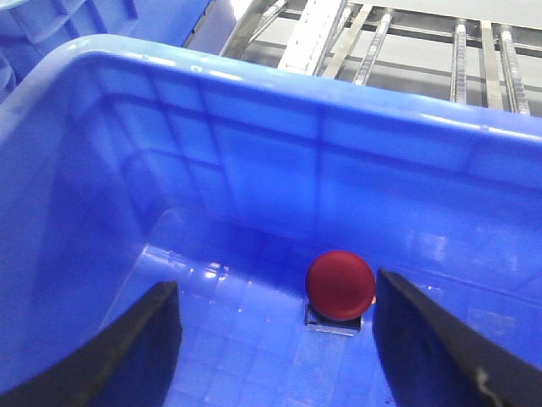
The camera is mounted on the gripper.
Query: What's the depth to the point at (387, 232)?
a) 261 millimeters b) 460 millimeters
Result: a
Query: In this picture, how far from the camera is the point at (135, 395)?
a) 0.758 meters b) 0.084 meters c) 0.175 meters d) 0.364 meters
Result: b
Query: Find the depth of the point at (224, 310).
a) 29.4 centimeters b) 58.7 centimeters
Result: a
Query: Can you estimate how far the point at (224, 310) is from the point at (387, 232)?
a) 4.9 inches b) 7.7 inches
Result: a
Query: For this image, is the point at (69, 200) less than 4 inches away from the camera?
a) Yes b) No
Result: b
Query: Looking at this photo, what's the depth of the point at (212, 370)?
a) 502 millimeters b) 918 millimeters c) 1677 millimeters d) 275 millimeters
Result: d
